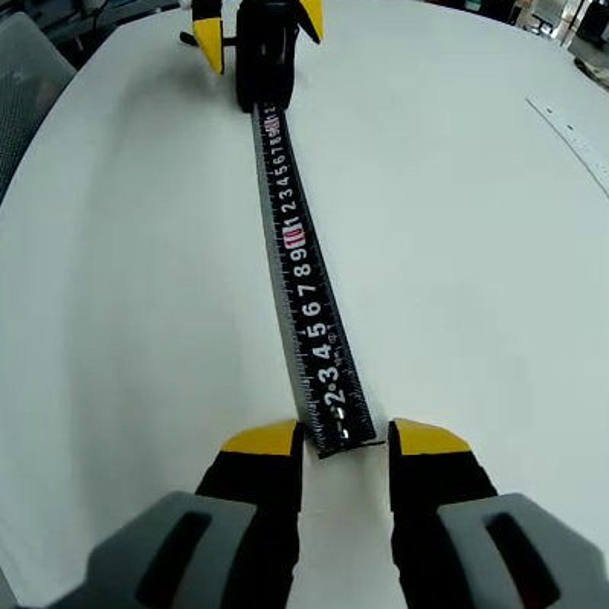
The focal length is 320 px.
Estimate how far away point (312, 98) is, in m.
0.241
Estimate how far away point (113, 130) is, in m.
0.204
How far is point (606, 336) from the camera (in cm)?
16.8
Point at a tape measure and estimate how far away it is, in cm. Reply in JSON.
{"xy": [333, 408], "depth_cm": 12.0}
